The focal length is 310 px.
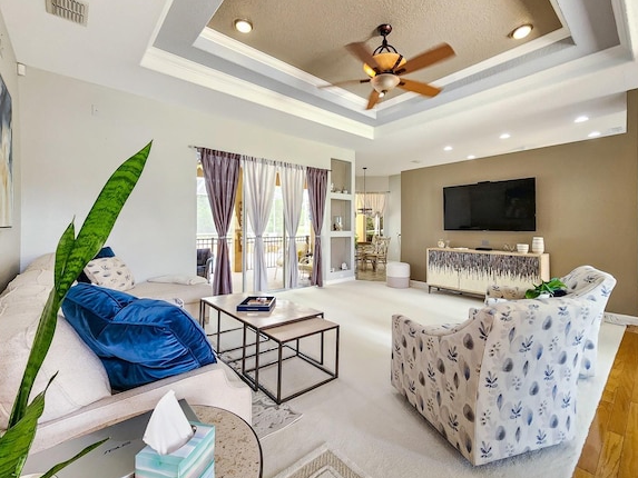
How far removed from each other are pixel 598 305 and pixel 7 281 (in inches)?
167

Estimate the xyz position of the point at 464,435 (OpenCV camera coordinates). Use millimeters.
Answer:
(735, 988, 1536)

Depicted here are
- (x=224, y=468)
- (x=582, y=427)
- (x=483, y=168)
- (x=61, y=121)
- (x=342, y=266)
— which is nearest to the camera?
(x=224, y=468)

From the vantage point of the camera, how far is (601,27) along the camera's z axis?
2.51 metres

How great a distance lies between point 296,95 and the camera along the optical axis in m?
4.03

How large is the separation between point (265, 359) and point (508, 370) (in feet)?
6.47

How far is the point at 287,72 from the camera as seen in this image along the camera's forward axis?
359 centimetres

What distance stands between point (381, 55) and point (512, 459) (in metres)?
3.06

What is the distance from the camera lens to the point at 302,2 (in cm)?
252

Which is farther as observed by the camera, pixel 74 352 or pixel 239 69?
pixel 239 69

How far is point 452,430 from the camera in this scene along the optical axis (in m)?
1.62

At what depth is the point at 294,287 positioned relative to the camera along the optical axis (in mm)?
5615

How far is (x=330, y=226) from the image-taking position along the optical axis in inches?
241

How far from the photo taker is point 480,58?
3.29 m

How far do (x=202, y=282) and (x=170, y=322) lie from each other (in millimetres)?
2452

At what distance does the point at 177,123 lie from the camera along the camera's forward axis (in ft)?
13.6

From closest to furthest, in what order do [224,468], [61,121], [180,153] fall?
1. [224,468]
2. [61,121]
3. [180,153]

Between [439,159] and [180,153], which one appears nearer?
[180,153]

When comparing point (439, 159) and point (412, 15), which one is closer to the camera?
point (412, 15)

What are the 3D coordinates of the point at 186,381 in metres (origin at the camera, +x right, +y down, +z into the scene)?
(-0.52, 0.56, 1.23)

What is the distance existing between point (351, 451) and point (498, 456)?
0.74 metres

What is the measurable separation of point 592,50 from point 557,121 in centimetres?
170

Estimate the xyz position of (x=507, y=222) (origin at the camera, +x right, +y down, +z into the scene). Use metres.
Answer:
(3.08, -0.27, 4.93)
